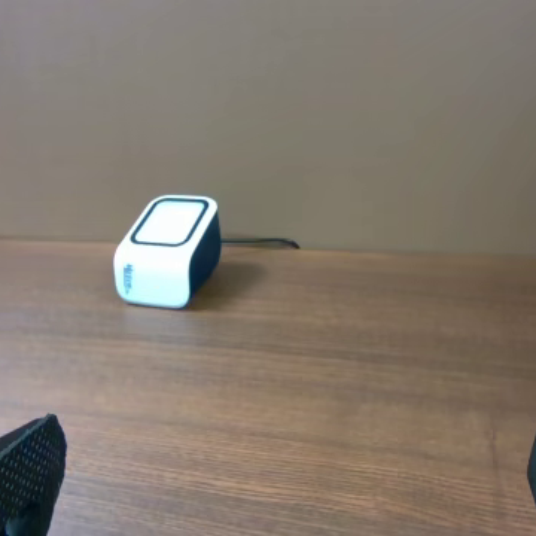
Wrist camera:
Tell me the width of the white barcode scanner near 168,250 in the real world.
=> Just about 111 mm.
